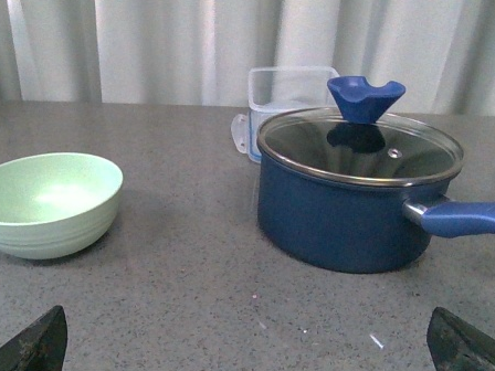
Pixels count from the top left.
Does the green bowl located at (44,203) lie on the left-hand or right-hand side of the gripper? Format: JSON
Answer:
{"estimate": "left"}
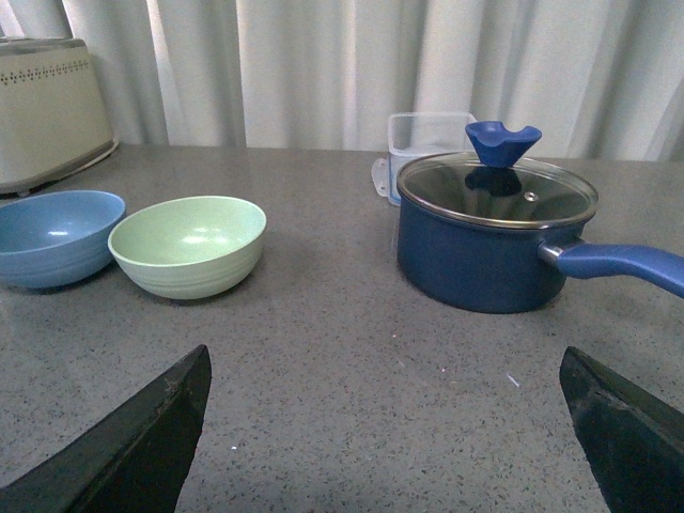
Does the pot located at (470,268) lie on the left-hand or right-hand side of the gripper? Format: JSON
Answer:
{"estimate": "right"}
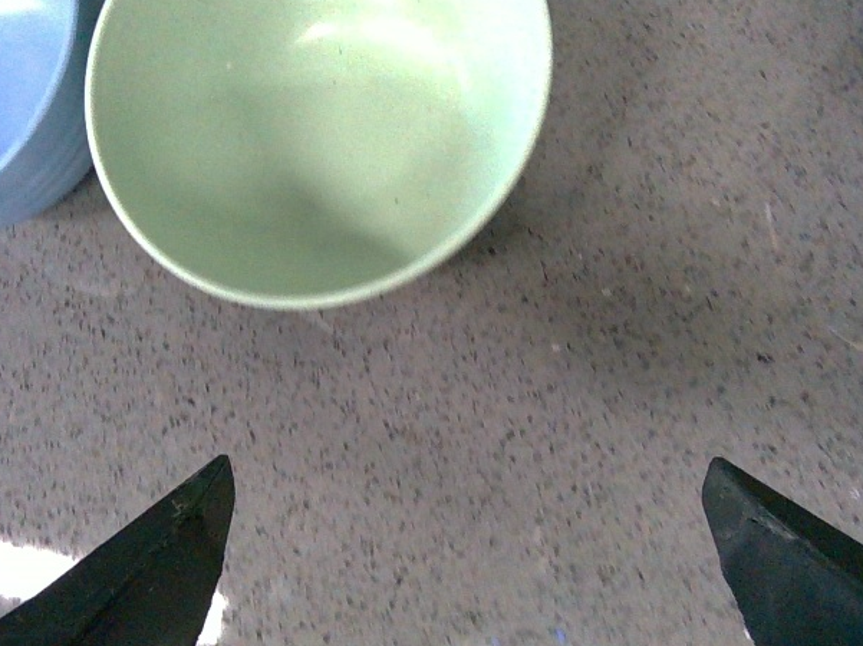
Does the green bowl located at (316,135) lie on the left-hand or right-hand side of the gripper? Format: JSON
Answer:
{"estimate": "left"}
